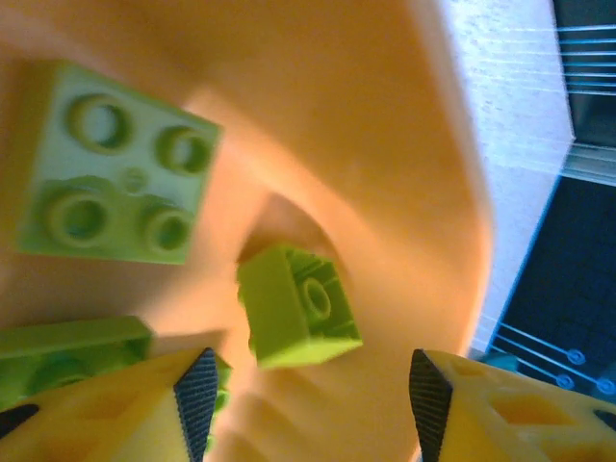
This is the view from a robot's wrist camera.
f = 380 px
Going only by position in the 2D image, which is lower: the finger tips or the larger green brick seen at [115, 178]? the finger tips
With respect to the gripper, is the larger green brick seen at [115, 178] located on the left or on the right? left
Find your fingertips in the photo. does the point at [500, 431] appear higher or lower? lower
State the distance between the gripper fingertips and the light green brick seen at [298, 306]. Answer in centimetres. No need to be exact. 2
